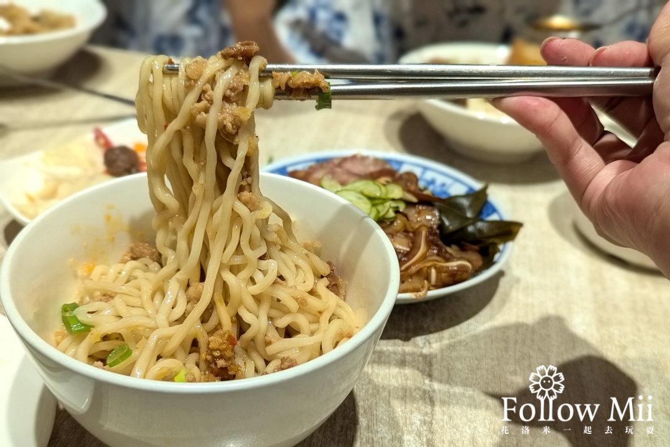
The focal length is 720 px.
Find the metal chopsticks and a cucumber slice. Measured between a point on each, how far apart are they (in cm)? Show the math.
Metal chopsticks: pixel (476, 81), depth ≈ 30.5 cm
Cucumber slice: pixel (367, 188), depth ≈ 38.9 cm
Gap across the image ≈ 6.0 cm
Depth gap = 38.9 - 30.5 = 8.4 cm
Straight-line distance = √(gap across the image² + depth gap²) = √(6.0² + 8.4²) = 10.3 cm
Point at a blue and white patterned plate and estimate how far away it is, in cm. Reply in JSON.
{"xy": [427, 179], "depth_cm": 43.3}
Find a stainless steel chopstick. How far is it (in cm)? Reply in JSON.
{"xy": [465, 70], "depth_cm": 30.4}
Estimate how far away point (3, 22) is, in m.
0.566
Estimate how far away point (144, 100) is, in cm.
28.7
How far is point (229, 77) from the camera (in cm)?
28.2
